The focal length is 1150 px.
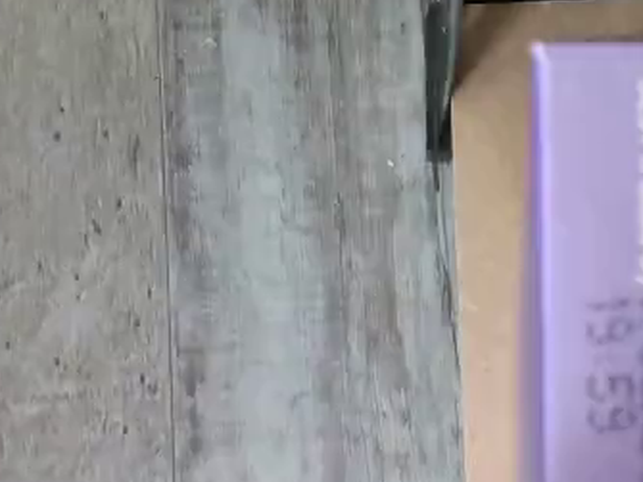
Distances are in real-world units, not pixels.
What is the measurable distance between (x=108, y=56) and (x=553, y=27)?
6.04 inches

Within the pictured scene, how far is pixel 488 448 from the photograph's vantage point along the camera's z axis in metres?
0.297

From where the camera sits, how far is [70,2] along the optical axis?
0.386 m

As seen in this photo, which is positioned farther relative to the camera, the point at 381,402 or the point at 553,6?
the point at 381,402

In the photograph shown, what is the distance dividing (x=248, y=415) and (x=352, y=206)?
74 millimetres

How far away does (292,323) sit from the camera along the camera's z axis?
37.4cm

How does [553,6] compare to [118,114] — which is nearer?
[553,6]

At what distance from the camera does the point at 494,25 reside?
0.302 m

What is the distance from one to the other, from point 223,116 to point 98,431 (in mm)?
107

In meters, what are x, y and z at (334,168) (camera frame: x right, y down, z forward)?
(0.004, -0.024, 0.377)

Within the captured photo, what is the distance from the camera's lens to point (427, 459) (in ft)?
1.208

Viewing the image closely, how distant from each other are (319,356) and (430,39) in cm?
10.6

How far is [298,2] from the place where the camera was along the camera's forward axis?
0.381m

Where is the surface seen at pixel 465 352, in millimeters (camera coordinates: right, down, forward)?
(38, 29, 302)

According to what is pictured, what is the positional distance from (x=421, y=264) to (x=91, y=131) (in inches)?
4.49

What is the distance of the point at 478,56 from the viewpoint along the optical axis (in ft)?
0.989

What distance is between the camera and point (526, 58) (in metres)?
0.301

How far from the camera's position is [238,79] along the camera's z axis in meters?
0.381

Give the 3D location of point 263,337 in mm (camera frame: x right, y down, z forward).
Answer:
(-18, 31, 374)

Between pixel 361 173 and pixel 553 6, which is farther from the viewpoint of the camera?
pixel 361 173

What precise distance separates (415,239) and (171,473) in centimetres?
10.7
